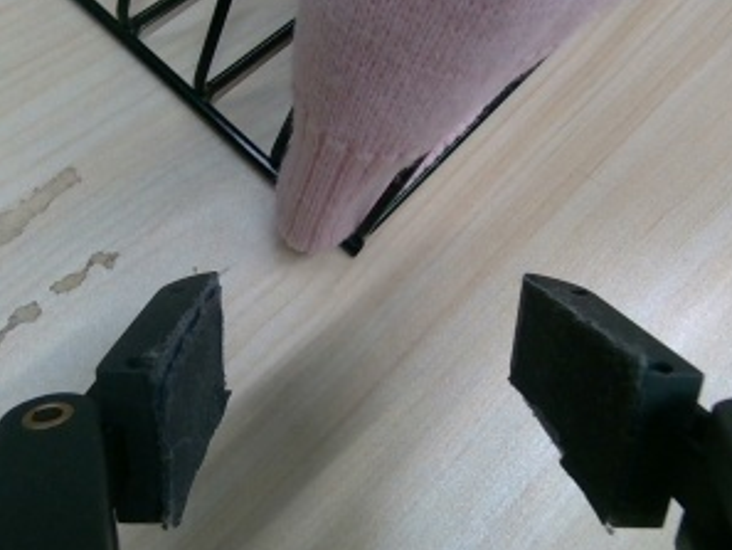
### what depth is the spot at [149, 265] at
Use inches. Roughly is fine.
6 in

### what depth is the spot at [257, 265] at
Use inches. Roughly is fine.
6 in

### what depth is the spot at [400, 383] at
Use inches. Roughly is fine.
6 in

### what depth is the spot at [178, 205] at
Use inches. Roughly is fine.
6 in

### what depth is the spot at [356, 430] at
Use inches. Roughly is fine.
5 in

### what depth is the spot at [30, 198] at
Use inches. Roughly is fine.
5 in

